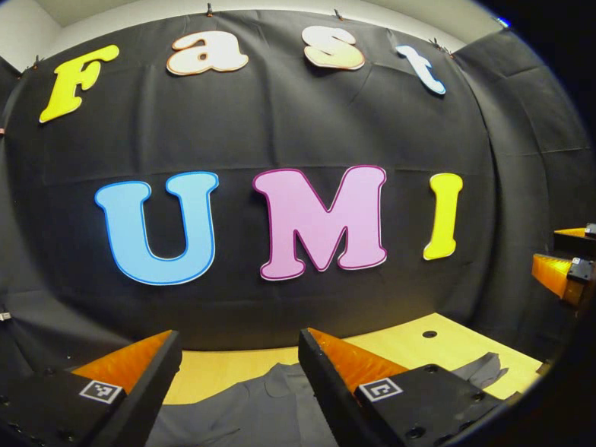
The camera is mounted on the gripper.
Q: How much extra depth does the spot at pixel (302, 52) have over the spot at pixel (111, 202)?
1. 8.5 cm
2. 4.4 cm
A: 1.
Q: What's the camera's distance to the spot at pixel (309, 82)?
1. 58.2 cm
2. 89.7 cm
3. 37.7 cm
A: 1.
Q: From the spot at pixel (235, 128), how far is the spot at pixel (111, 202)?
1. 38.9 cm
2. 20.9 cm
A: 1.
